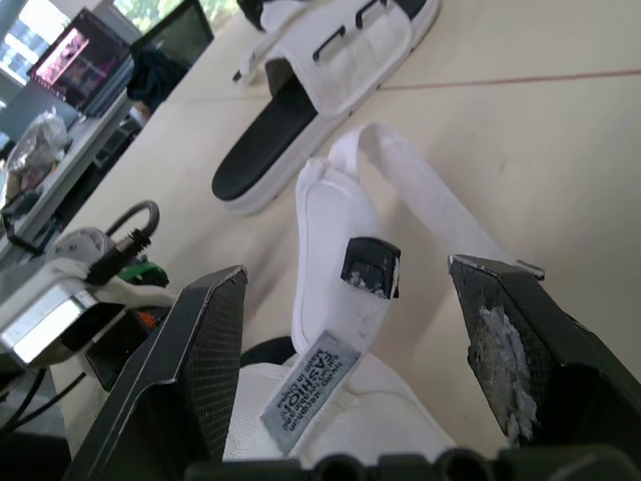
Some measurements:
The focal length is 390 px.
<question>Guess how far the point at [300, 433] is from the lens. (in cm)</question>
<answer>11.1</answer>
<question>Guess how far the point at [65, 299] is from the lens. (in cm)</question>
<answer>16.7</answer>
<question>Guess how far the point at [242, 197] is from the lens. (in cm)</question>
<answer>32.6</answer>
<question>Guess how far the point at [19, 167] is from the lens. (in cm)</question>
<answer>124.7</answer>
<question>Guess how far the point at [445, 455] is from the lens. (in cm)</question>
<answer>5.8</answer>
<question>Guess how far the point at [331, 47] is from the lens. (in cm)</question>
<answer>29.6</answer>
